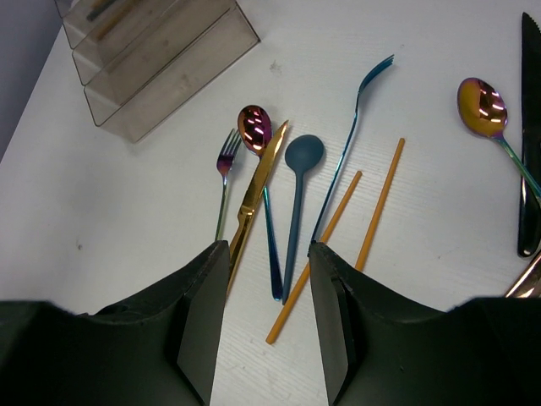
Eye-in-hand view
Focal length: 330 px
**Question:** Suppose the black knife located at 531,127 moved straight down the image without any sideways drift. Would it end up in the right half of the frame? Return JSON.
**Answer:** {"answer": "yes"}

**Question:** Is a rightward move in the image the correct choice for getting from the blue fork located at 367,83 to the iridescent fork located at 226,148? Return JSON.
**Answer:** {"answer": "no"}

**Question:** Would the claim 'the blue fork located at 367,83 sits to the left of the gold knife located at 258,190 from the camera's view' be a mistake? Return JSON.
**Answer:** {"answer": "yes"}

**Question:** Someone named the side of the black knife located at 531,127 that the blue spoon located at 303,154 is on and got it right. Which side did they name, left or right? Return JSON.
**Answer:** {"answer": "left"}

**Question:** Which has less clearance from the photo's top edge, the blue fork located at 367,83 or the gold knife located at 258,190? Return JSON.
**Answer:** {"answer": "the blue fork"}

